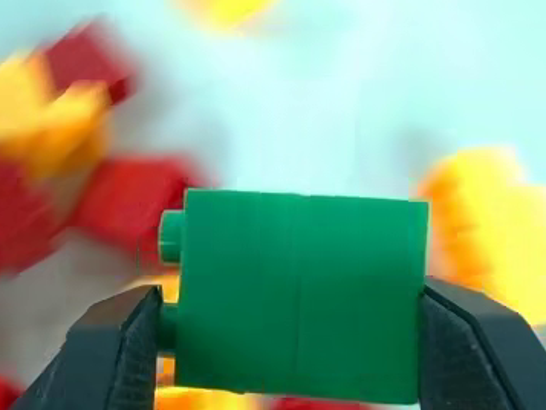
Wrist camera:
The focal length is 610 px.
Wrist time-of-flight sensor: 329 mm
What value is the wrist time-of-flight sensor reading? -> The wrist time-of-flight sensor reads 329 mm.
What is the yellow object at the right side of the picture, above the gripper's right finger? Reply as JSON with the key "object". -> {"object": "blurry yellow block"}
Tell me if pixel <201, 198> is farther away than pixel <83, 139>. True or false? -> false
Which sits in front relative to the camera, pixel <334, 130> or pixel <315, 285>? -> pixel <315, 285>
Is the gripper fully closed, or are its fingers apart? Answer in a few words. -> Fingers apart, holding something
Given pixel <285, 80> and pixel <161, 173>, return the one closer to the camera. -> pixel <161, 173>
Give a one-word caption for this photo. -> Blocks
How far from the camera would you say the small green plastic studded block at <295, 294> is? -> about 9.3 centimeters
